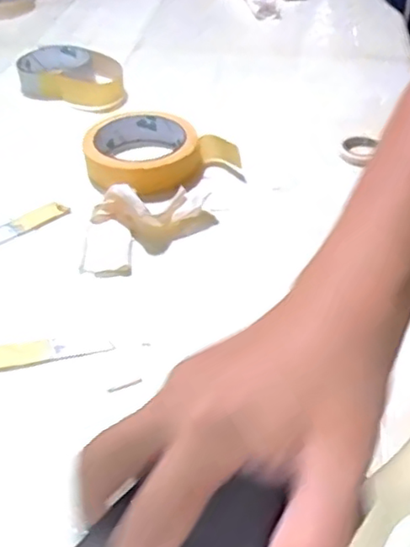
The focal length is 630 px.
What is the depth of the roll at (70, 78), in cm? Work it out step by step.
Edges: (16, 64), (124, 87)
True span ≈ 11.7 cm
Span in pixels = √((124 − 16)² + (87 − 64)²) = 110 px
Distance from the camera = focal length × true span ÷ span in pixels = 630 × 11.7 ÷ 110 = 67.0 cm
